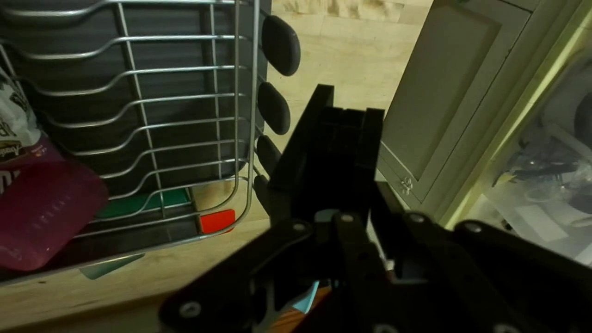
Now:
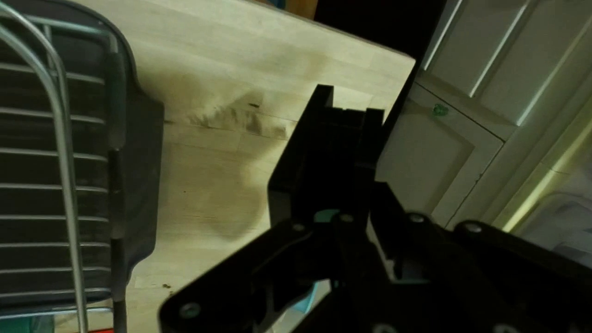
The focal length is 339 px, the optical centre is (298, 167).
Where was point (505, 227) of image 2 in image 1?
[536, 92]
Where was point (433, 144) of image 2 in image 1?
[459, 32]
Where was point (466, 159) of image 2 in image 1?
[494, 39]
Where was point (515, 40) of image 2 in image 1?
out of view
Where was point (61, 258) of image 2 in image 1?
[210, 132]
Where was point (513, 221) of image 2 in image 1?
[543, 85]
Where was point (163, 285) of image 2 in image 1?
hidden
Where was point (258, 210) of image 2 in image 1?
[335, 90]
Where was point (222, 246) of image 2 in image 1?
hidden
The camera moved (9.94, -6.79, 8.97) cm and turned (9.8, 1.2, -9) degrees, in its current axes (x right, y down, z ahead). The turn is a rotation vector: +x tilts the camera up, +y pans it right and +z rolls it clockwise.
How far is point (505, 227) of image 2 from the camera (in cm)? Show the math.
Match in image 1: (536, 92)
Lens distortion: small
With the camera's turn undone = (536, 92) rotated by (-9.8, -1.2, 9) degrees = (527, 188)
Parallax in y = 188 − 227 = -39 px
Pixels from centre = 188 − 167 = 21 px
Depth = (focal length × move down − pixels from centre × move ahead) / parallax = (339 × (-6.79) − 21 × 8.97) / (-39) = (-2301.81 − 188.37) / (-39) = -2490.18 / (-39) = 63.9 cm
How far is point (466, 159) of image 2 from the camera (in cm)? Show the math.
Match in image 1: (494, 39)
Lens distortion: small
With the camera's turn undone = (494, 39) rotated by (-9.8, -1.2, 9) degrees = (489, 132)
Parallax in y = 132 − 159 = -27 px
Pixels from centre = 132 − 167 = -35 px
Depth = (focal length × move down − pixels from centre × move ahead) / parallax = (339 × (-6.79) − (-35) × 8.97) / (-27) = (-2301.81 − (-313.95)) / (-27) = -1987.86 / (-27) = 73.6 cm
